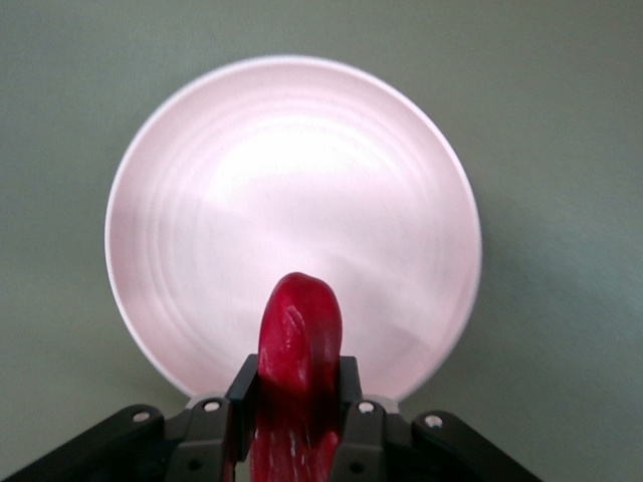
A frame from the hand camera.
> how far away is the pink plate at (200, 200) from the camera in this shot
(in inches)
8.8 in
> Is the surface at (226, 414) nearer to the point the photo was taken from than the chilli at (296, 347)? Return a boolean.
True
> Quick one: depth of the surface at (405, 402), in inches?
9.8 in
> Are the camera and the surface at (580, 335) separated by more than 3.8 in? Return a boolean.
True
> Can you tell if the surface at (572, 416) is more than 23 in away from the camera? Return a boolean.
False
